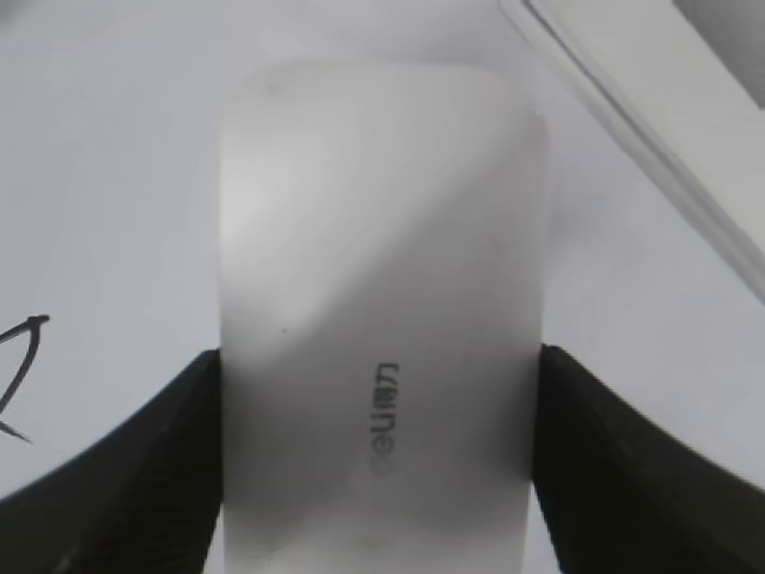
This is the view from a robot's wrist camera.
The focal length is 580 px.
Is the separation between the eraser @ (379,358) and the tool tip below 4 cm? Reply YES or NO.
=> YES.
